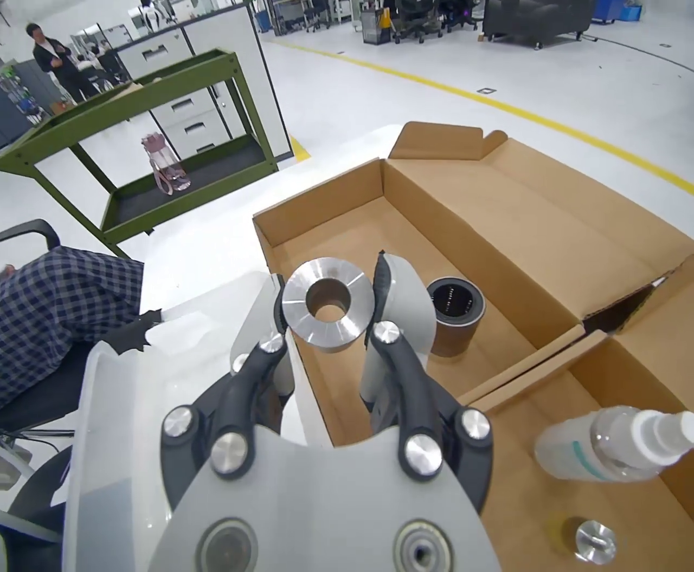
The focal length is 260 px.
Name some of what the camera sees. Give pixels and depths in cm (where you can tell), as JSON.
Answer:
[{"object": "silver metal ring", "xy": [328, 304]}, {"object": "dark cylindrical bushing", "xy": [454, 316]}, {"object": "spray bottle", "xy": [601, 447], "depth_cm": 12.4}, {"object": "green cart", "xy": [161, 161], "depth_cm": 95.9}]

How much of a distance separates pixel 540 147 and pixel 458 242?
63.83 inches

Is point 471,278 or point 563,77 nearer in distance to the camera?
point 471,278

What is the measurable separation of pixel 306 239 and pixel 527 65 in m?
3.14

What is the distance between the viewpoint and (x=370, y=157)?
518mm

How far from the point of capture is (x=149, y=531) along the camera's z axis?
22.6cm

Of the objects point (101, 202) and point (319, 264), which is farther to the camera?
point (101, 202)

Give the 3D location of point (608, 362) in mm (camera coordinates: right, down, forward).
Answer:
(213, 68, 184)

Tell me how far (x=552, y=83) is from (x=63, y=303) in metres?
3.08

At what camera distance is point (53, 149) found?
2.150 ft

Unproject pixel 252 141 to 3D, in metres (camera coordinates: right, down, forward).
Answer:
(-0.375, -0.596, 1.145)

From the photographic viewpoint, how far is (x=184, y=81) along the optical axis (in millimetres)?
692

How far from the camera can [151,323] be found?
255mm

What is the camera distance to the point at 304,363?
22.8 cm

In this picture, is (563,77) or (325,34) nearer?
(563,77)

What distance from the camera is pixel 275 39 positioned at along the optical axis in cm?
506.1

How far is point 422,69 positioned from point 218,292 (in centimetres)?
327.5

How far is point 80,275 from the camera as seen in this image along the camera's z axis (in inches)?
18.31
